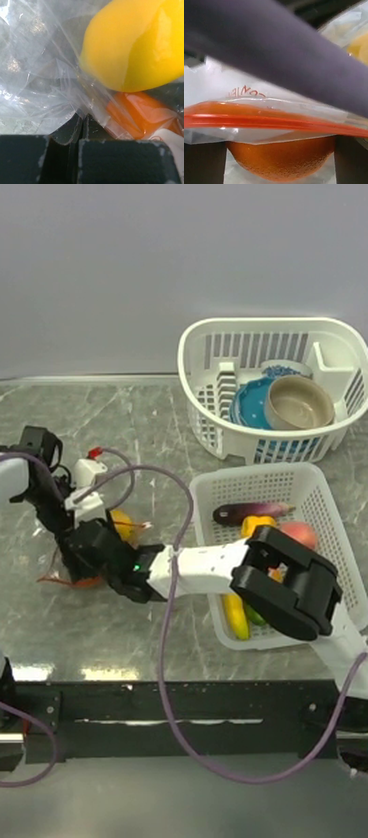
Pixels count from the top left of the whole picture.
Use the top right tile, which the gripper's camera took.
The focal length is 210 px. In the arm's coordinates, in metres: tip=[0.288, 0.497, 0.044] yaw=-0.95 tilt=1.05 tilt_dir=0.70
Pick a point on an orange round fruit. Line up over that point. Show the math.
Orange round fruit: pixel (280, 156)
Where the gripper would land: (288, 104)
Gap right in the image ~ 0.004 m
Gap up in the image ~ -0.030 m
Image right, in the arm's axes = (cos(yaw), sin(yaw)) = (cos(-0.95), sin(-0.95)) = (0.582, -0.813)
Image up, in the arm's axes = (-sin(yaw), cos(yaw)) = (0.813, 0.582)
Move = gap right * image right + gap up * image up = 0.004 * (0.582, -0.813) + (-0.030) * (0.813, 0.582) = (-0.022, -0.021) m
New position = tip + move = (0.288, 0.497) + (-0.022, -0.021) = (0.266, 0.476) m
Length of the move = sqrt((-0.022)**2 + (-0.021)**2) = 0.030 m
Already lined up (within 0.02 m)? 0.030 >= 0.02, so no
